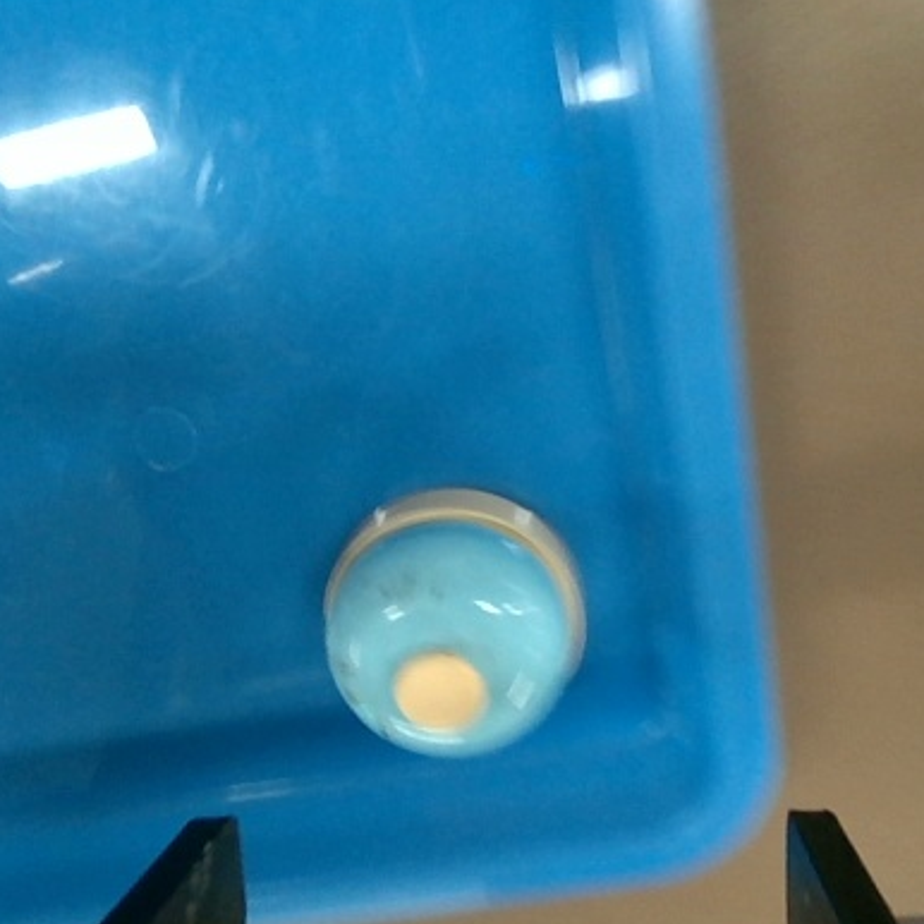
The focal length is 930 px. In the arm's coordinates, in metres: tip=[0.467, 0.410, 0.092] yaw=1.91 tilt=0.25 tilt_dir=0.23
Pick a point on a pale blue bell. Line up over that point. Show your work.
Pale blue bell: pixel (453, 625)
Spot straight below the gripper: (532, 662)
Error right in the image ≈ -0.018 m
Error up in the image ≈ 0.011 m
Image right, in the arm's axes = (cos(yaw), sin(yaw)) = (cos(1.91), sin(1.91)) = (-0.333, 0.943)
Image up, in the arm's axes = (-sin(yaw), cos(yaw)) = (-0.943, -0.333)
Move = error right * image right + error up * image up = -0.018 * (-0.333, 0.943) + 0.011 * (-0.943, -0.333) = (-0.004, -0.021) m
Target = tip + move = (0.467, 0.410) + (-0.004, -0.021) = (0.463, 0.389) m
Length of the move = sqrt((-0.004)^2 + (-0.021)^2) = 0.021 m
Lined up already (within 0.02 m)? 0.021 >= 0.02, so no
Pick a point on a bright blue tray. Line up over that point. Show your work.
Bright blue tray: pixel (94, 348)
Spot straight below the gripper: (532, 662)
Error right in the image ≈ -0.107 m
Error up in the image ≈ 0.069 m
Image right, in the arm's axes = (cos(yaw), sin(yaw)) = (cos(1.91), sin(1.91)) = (-0.333, 0.943)
Image up, in the arm's axes = (-sin(yaw), cos(yaw)) = (-0.943, -0.333)
Move = error right * image right + error up * image up = -0.107 * (-0.333, 0.943) + 0.069 * (-0.943, -0.333) = (-0.029, -0.124) m
Target = tip + move = (0.467, 0.410) + (-0.029, -0.124) = (0.438, 0.286) m
Length of the move = sqrt((-0.029)^2 + (-0.124)^2) = 0.127 m
Lined up already (within 0.02 m)? 0.127 >= 0.02, so no
